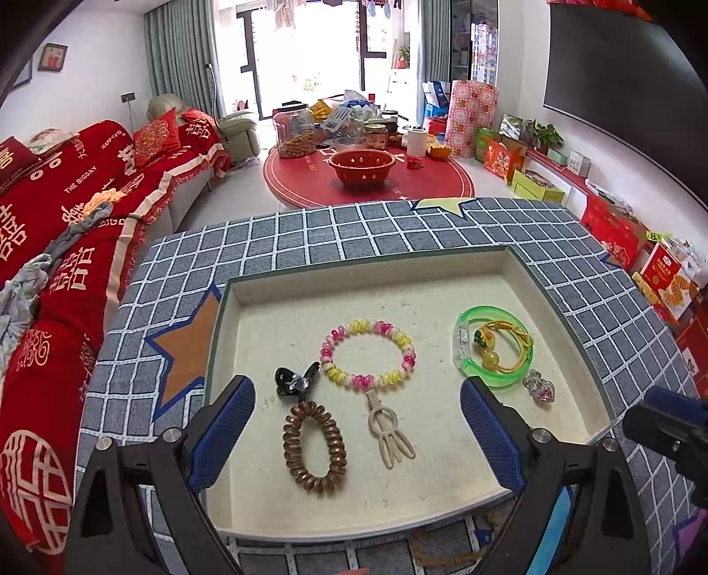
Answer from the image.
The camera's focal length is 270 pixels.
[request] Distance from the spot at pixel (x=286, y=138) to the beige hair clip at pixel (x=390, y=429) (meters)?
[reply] 1.246
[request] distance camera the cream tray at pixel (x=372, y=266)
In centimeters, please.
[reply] 25.0
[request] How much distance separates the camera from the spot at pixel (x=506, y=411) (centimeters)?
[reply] 8.0
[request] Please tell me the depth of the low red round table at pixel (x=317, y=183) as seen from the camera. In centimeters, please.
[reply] 73.0
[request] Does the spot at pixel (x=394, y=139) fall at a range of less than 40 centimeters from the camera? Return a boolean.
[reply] False
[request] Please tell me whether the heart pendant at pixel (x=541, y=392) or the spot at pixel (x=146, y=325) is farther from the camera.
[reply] spot at pixel (x=146, y=325)
